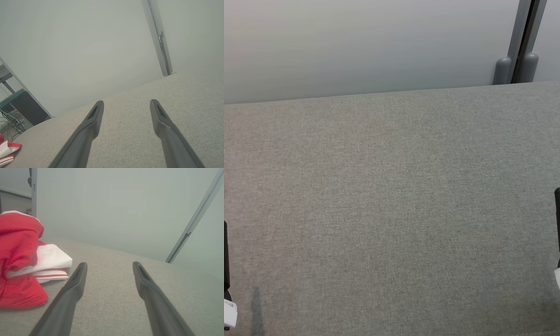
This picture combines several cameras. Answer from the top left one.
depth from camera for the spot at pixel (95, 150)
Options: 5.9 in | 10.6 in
10.6 in
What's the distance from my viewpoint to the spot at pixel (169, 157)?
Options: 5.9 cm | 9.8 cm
5.9 cm
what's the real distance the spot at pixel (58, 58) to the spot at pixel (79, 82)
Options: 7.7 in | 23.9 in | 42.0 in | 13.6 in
7.7 in
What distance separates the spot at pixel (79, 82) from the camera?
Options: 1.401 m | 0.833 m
0.833 m
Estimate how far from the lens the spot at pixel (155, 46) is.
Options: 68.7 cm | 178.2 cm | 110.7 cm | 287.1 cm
68.7 cm
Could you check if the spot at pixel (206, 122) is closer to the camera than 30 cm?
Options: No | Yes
Yes
